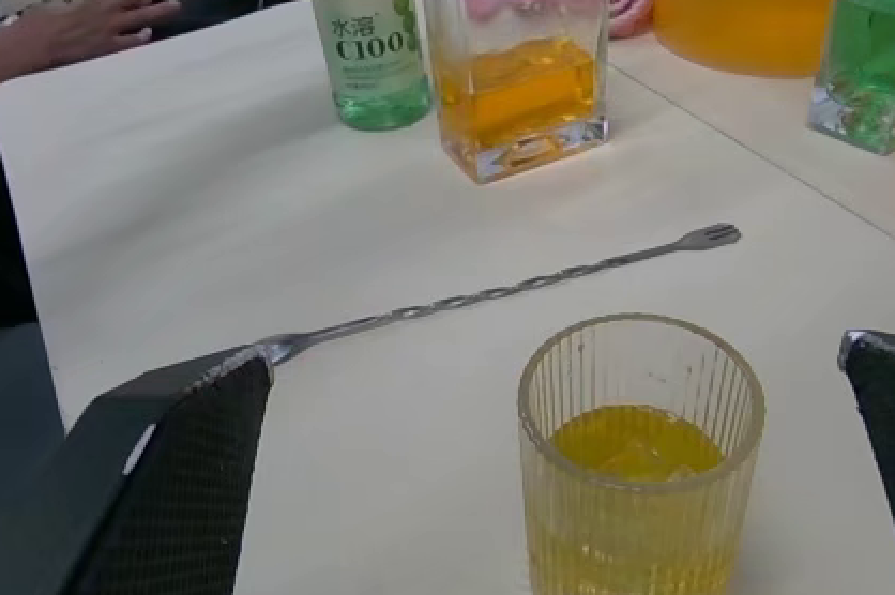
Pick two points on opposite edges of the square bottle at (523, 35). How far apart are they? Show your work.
Real size ~ 10.0 cm
Opposite edges: (429, 48), (607, 25)
Size in pixels = sqrt((607 - 429)**2 + (48 - 25)**2) = 179 px
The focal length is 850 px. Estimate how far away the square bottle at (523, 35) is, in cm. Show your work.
Distance from the camera = focal length * real size / size in pixels = 850 * 10.0 / 179 = 47.5 cm
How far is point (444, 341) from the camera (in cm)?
39.0
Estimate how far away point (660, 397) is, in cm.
27.0
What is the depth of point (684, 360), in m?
0.258
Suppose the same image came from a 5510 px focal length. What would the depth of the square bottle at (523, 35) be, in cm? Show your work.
Distance from the camera = focal length * real size / size in pixels = 5510 * 10.0 / 179 = 307.8 cm
